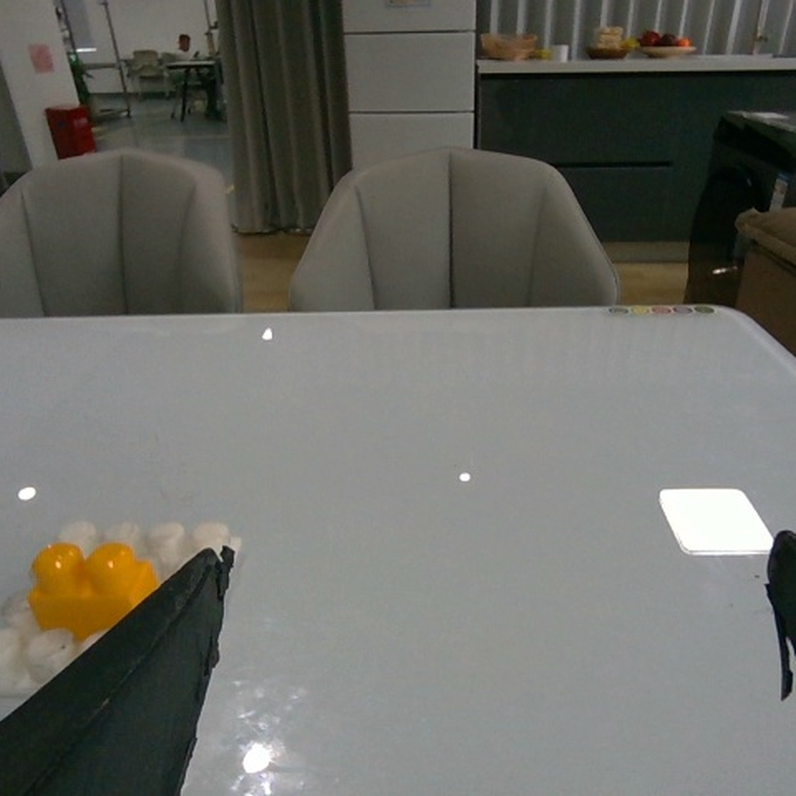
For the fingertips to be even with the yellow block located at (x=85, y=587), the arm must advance 8 in.
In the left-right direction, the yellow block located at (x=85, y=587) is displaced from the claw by 8 in to the left.
